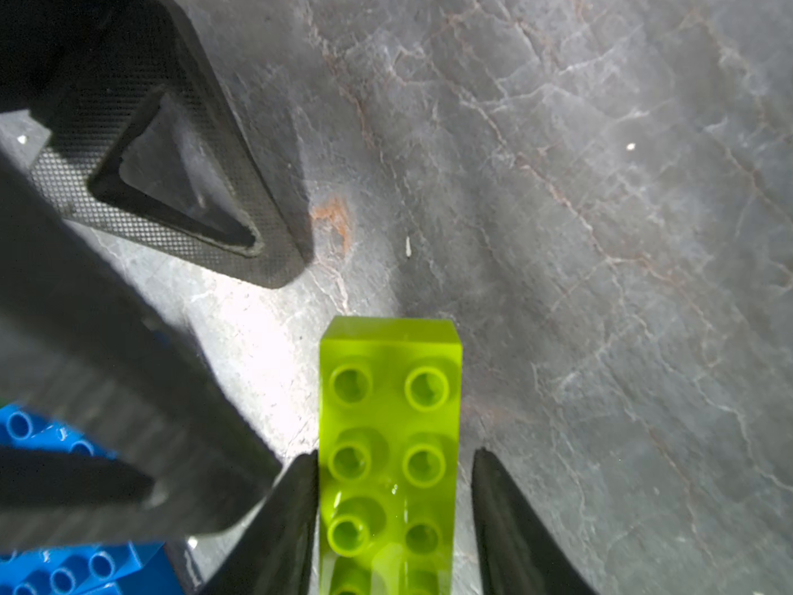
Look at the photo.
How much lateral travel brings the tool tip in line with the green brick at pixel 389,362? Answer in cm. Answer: left: 0.2 cm
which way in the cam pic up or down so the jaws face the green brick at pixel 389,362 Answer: up
